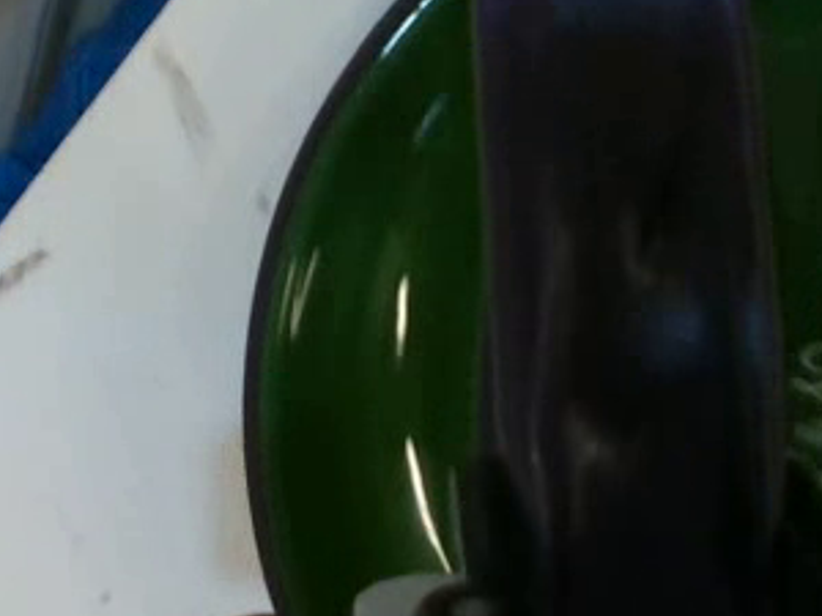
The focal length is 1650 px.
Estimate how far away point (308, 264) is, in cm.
32.7
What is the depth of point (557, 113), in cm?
16.8
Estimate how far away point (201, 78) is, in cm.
36.1
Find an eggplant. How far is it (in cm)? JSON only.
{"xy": [637, 351], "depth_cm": 16.4}
